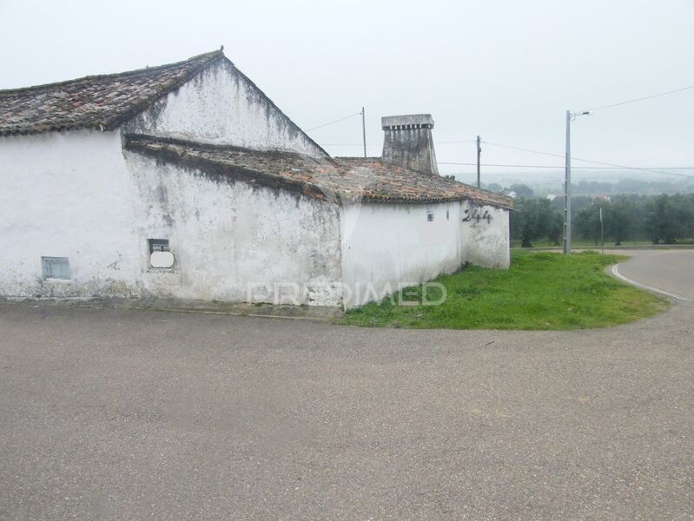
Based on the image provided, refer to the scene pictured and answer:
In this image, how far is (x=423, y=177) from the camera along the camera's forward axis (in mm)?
19719

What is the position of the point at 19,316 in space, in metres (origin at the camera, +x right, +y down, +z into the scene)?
(-6.59, 1.13, 10.33)

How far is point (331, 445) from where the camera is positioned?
4.77 m

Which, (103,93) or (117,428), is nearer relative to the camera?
(117,428)

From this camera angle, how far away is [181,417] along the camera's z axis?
5.47m

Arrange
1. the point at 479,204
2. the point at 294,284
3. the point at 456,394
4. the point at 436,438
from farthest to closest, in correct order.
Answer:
the point at 479,204, the point at 294,284, the point at 456,394, the point at 436,438

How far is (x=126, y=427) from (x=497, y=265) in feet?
51.6

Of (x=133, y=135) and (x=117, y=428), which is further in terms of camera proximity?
(x=133, y=135)

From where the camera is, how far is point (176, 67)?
42.2ft

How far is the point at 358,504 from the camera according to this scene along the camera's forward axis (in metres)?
3.86

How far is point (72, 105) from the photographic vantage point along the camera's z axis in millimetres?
11766

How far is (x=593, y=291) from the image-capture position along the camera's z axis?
522 inches

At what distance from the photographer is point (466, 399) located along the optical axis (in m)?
5.79

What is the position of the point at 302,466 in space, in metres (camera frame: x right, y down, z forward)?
(-0.38, 1.77, 4.41)

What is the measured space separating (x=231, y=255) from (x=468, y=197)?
10747 millimetres

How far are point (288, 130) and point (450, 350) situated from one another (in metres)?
10.2

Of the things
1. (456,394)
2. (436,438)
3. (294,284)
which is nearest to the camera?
(436,438)

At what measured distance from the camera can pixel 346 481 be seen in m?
4.17

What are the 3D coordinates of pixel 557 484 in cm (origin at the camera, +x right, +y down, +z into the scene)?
(166, 177, 405)

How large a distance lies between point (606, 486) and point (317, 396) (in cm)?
308

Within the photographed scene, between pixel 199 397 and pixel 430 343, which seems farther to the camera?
pixel 430 343

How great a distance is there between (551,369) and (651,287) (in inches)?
378

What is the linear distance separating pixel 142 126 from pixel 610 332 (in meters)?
9.89
